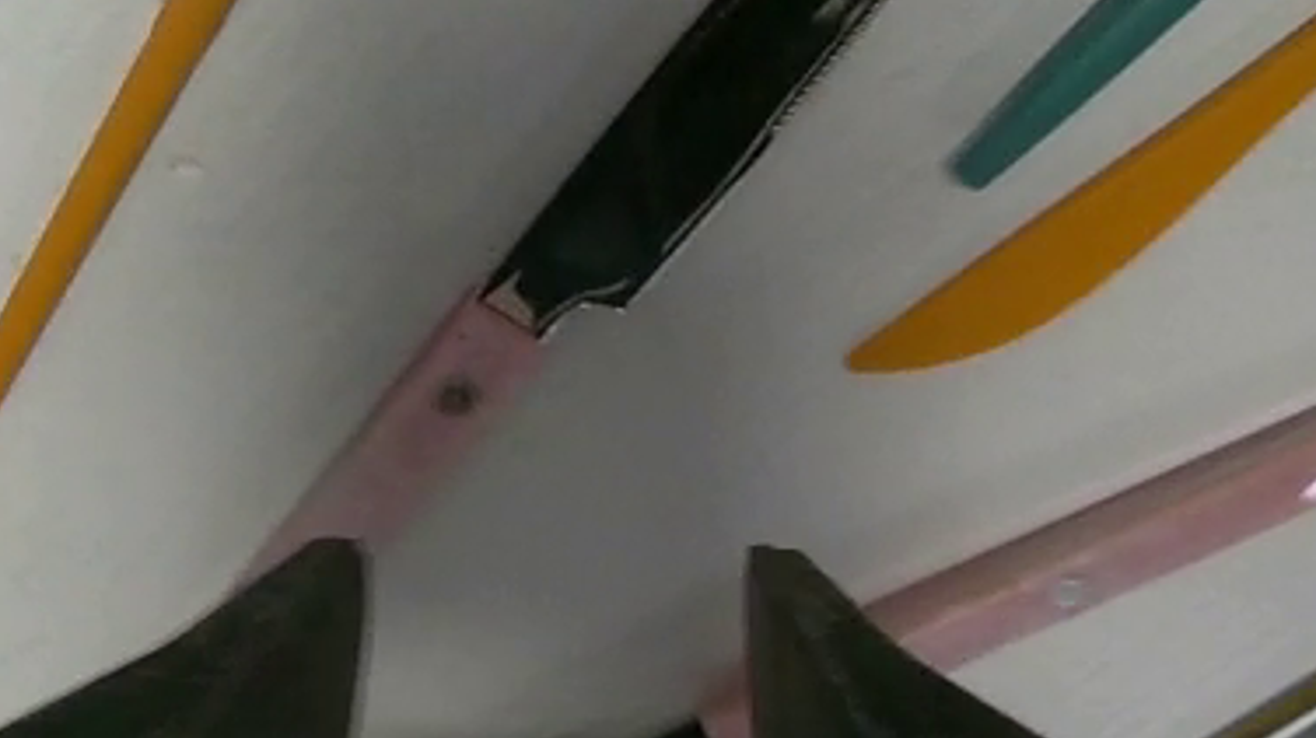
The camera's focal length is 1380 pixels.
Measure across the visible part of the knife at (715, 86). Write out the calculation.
True size ≈ 1.6 cm
Endpoints: (673, 52), (771, 131)
Apparent size = √((771 - 673)² + (131 - 52)²) = 126 px
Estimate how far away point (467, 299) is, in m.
0.177
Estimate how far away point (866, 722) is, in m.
0.093
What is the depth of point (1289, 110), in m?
0.176
